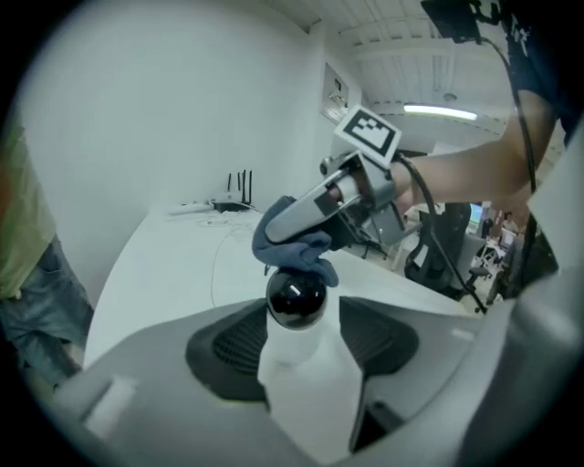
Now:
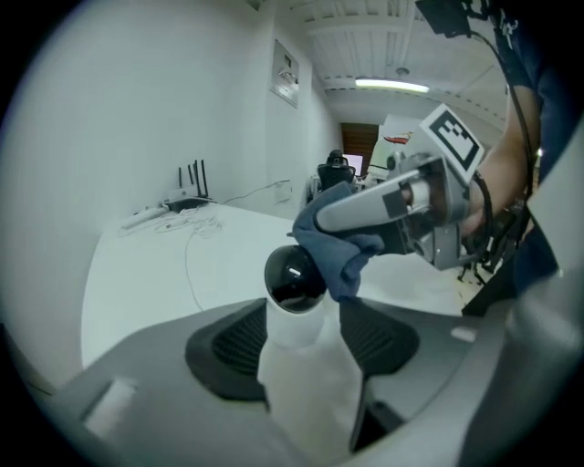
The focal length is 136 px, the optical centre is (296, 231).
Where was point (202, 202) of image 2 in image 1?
[244, 207]
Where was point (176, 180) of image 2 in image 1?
[226, 183]
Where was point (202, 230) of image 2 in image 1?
[237, 232]
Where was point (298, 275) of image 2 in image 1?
[298, 293]
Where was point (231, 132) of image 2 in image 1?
[281, 149]
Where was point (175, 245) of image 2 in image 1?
[210, 240]
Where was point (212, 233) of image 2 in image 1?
[245, 238]
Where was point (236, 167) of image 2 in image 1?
[281, 181]
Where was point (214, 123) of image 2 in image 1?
[267, 139]
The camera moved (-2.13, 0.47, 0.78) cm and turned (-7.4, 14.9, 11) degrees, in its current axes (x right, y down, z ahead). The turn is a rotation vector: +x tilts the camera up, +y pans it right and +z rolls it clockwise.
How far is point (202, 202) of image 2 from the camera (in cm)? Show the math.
Same point in image 1: (244, 207)
Lens distortion: too large to triangulate
Estimated depth ≈ 59.7 cm
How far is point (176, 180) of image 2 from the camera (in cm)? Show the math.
Same point in image 1: (226, 183)
Lens distortion: too large to triangulate
Estimated depth ≈ 64.5 cm
